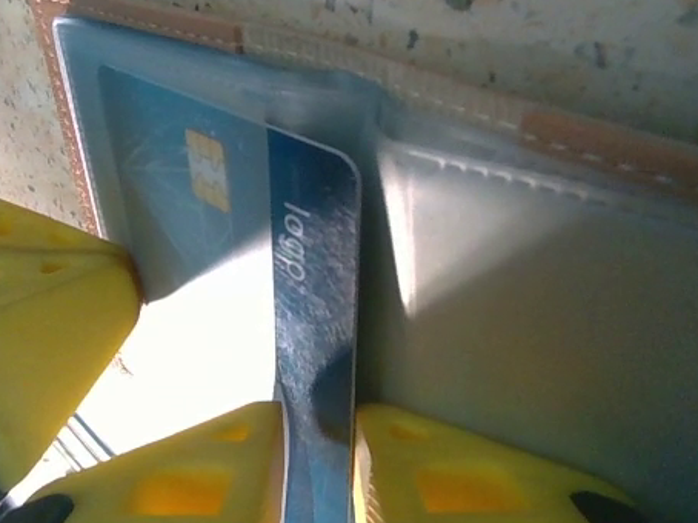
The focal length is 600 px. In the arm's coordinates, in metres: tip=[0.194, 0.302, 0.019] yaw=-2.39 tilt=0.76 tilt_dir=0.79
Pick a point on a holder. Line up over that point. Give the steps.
Holder: pixel (614, 148)
Going straight down, the gripper lands at: (317, 431)
Error right in the image ~ 0.030 m
Error up in the image ~ 0.053 m
Image right, in the arm's axes = (cos(yaw), sin(yaw)) = (cos(-2.39), sin(-2.39)) = (-0.731, -0.683)
Image up, in the arm's axes = (-sin(yaw), cos(yaw)) = (0.683, -0.731)
Move = error right * image right + error up * image up = 0.030 * (-0.731, -0.683) + 0.053 * (0.683, -0.731) = (0.014, -0.059) m
New position = tip + move = (0.194, 0.302) + (0.014, -0.059) = (0.208, 0.243) m
Length of the move = sqrt(0.014**2 + (-0.059)**2) = 0.061 m
Lined up before the move (within 0.02 m)? 0.061 >= 0.02, so no
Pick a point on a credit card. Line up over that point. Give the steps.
Credit card: pixel (314, 280)
Going straight down, the gripper lands at: (317, 431)
Error right in the image ~ 0.000 m
Error up in the image ~ 0.029 m
Image right, in the arm's axes = (cos(yaw), sin(yaw)) = (cos(-2.39), sin(-2.39)) = (-0.731, -0.683)
Image up, in the arm's axes = (-sin(yaw), cos(yaw)) = (0.683, -0.731)
Move = error right * image right + error up * image up = 0.000 * (-0.731, -0.683) + 0.029 * (0.683, -0.731) = (0.020, -0.021) m
New position = tip + move = (0.194, 0.302) + (0.020, -0.021) = (0.214, 0.281) m
Length of the move = sqrt(0.020**2 + (-0.021)**2) = 0.029 m
Lined up before the move (within 0.02 m)? 0.029 >= 0.02, so no
